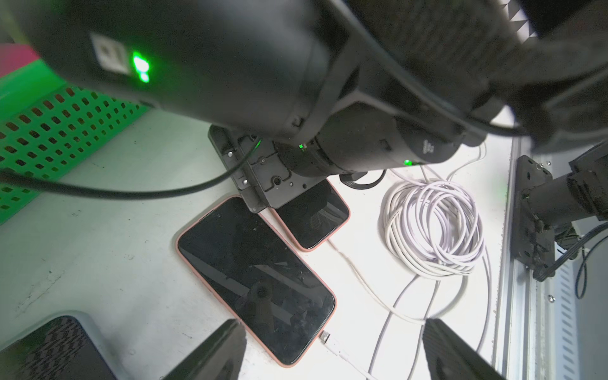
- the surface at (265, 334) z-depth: 184 mm
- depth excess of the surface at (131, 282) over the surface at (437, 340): 96 mm
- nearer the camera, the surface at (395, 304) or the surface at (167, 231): The surface at (167, 231)
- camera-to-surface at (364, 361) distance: 204 mm
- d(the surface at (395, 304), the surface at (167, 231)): 241 mm
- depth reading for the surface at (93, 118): 180 mm
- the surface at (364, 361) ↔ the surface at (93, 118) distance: 316 mm
